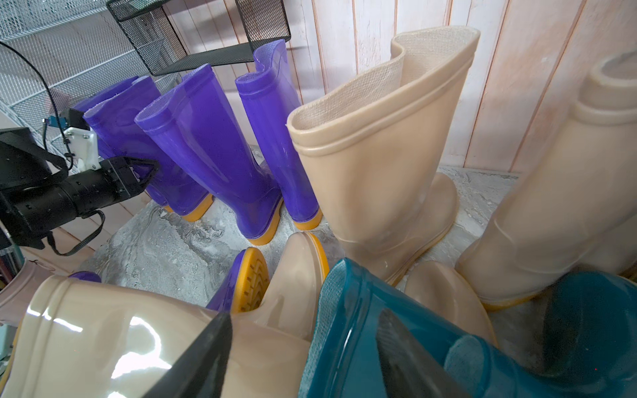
Question: If we want the treaded orange sole near (250,279) and the fallen teal boot near (362,310) less likely to touch, which way should the fallen teal boot near (362,310) be nudged sideways in the picture, right or left?
A: right
B: left
Answer: A

Question: If a function returns true when its first argument is farther from the camera, does `check(the fallen teal boot near (362,310), the treaded orange sole near (250,279))` return true?
A: yes
B: no
Answer: B

Question: If the wrist camera were rolled a full turn about its viewing axis before the shot, which side of the treaded orange sole near (250,279) would the fallen teal boot near (362,310) appear on, right or left?
A: right
B: left
Answer: A

